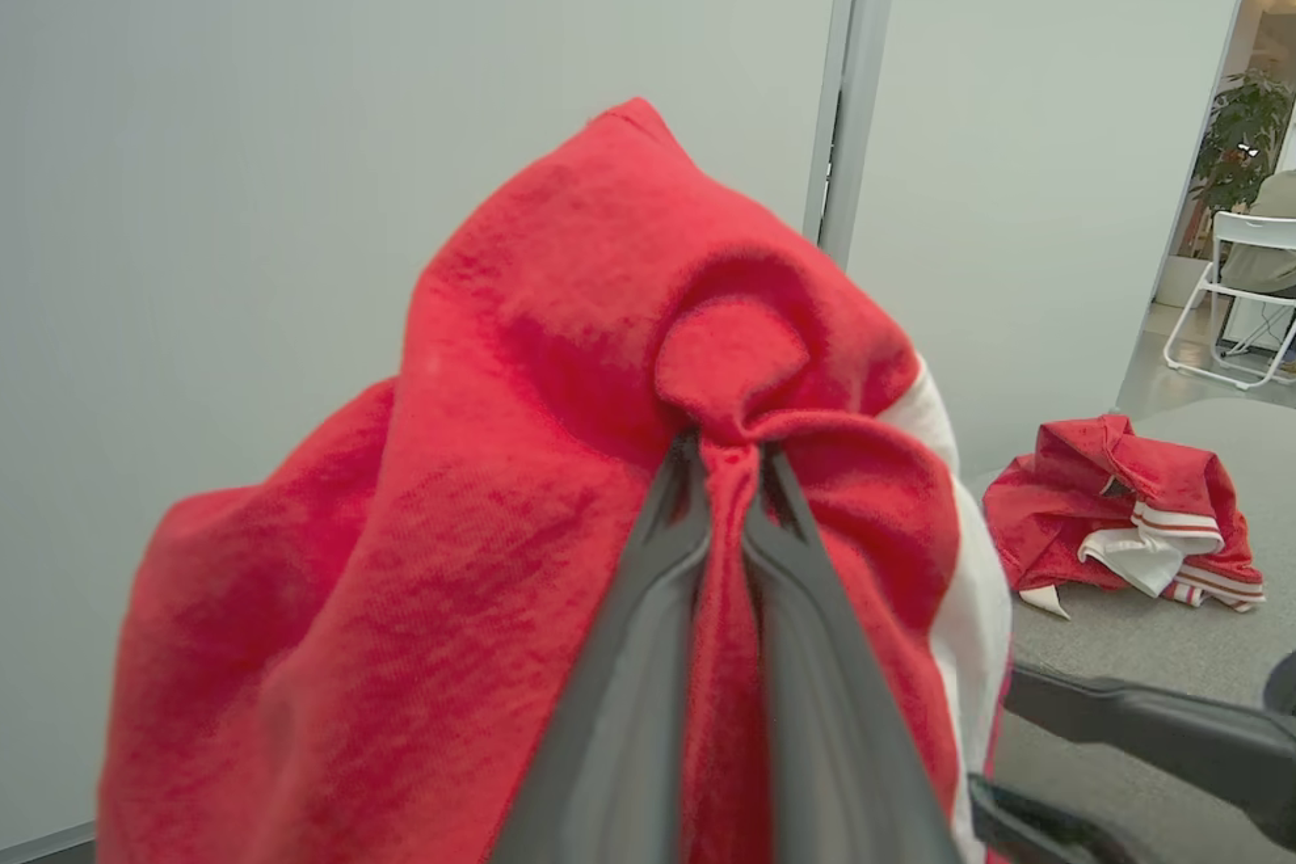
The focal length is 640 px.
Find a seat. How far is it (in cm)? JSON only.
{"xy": [1249, 231], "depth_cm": 270.2}
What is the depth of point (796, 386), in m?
0.10
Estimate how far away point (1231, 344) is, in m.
3.43
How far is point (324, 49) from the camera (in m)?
0.42
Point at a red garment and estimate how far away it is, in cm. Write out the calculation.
Location: (1109, 506)
Edge pixels: (1120, 588), (1133, 431)
Apparent size = √((1133 - 1120)² + (588 - 431)²) = 158 px
Physical size ≈ 11.5 cm
Distance = focal length · physical size / apparent size = 640 · 11.5 / 158 = 46.6 cm
